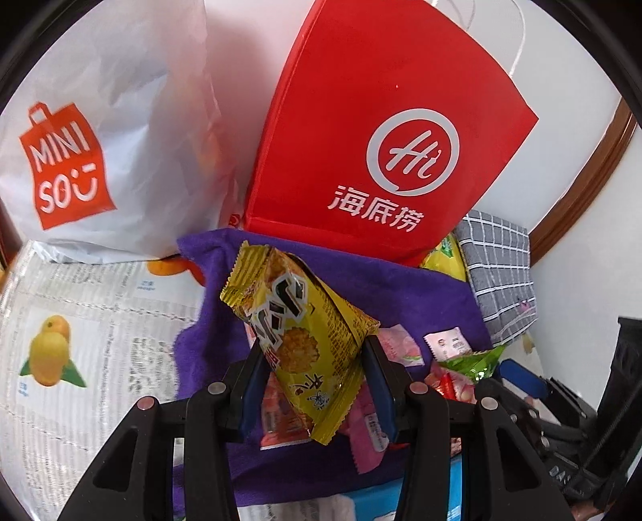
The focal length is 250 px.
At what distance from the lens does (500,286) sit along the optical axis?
13.57 inches

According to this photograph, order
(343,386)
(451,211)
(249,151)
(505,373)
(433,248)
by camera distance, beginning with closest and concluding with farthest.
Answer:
(343,386), (505,373), (451,211), (249,151), (433,248)

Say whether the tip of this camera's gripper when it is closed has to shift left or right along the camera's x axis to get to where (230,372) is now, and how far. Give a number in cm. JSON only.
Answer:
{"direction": "left", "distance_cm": 3.3}

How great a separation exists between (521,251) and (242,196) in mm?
575

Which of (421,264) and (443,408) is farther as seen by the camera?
(421,264)

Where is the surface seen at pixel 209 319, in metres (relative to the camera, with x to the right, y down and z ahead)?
(-0.073, 0.028, 0.157)

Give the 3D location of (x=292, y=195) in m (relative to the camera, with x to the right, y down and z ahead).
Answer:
(-0.020, -0.069, 0.194)

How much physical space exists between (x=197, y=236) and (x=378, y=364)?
169 millimetres

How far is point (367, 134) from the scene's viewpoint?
153mm

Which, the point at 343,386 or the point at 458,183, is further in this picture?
the point at 458,183

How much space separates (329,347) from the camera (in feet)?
0.315

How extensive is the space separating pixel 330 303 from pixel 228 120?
0.239 m

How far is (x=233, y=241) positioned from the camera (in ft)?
0.656

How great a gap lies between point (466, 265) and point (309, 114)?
297mm

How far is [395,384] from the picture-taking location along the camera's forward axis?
0.259 ft

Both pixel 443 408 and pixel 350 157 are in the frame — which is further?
pixel 350 157

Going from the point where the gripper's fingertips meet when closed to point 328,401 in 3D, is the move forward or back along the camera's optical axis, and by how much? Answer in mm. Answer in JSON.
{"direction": "back", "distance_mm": 32}

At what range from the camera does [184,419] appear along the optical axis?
0.065 metres

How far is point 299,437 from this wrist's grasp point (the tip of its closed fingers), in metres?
0.078

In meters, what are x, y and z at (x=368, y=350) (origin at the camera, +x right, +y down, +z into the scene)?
(0.023, 0.031, 0.102)

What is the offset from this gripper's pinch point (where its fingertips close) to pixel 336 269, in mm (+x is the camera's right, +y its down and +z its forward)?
(20, -44, 118)

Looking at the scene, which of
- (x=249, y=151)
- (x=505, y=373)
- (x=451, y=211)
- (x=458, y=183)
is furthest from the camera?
(x=249, y=151)

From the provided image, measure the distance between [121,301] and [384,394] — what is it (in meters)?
0.209

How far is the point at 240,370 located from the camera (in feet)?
0.282

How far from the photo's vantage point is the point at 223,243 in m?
0.191

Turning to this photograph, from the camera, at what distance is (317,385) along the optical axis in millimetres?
96

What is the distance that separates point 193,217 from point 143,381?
0.448 ft
